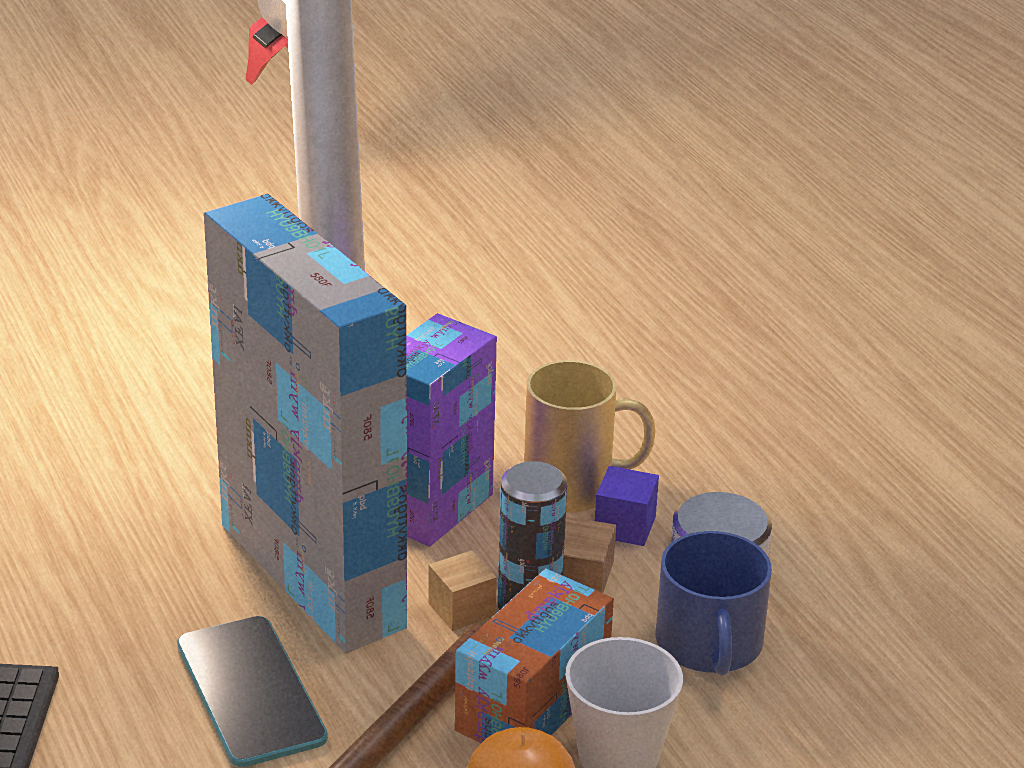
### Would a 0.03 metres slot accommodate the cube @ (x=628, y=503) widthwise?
No.

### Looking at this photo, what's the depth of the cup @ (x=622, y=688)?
It's roughly 1.69 metres from the lens.

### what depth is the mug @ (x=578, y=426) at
Estimated at 1.89 metres.

